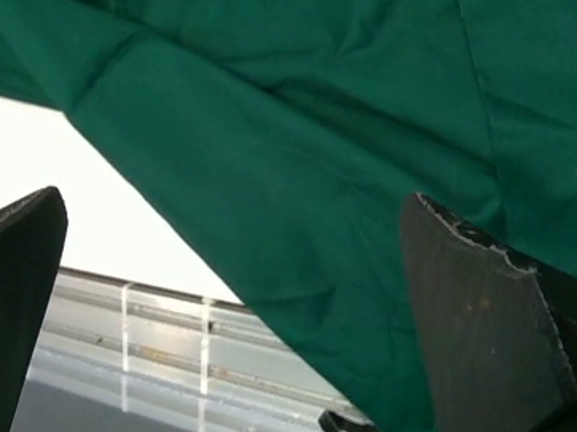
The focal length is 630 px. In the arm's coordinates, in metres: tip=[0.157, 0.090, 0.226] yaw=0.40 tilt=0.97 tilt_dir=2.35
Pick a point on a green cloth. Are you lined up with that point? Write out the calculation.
Green cloth: pixel (514, 29)
Spot straight below the gripper: (434, 160)
Gap right in the picture ≈ 0.038 m
Gap up in the picture ≈ 0.067 m
Picture right, in the arm's axes = (cos(yaw), sin(yaw)) = (cos(0.40), sin(0.40)) = (0.921, 0.389)
Picture up, in the arm's axes = (-sin(yaw), cos(yaw)) = (-0.389, 0.921)
Move = gap right * picture right + gap up * picture up = 0.038 * (0.921, 0.389) + 0.067 * (-0.389, 0.921) = (0.009, 0.076) m
Goal = tip + move = (0.157, 0.090) + (0.009, 0.076) = (0.166, 0.166) m
Distance to move = sqrt(0.009^2 + 0.076^2) = 0.077 m
Lined up (within 0.02 m)? 0.077 >= 0.02, so no
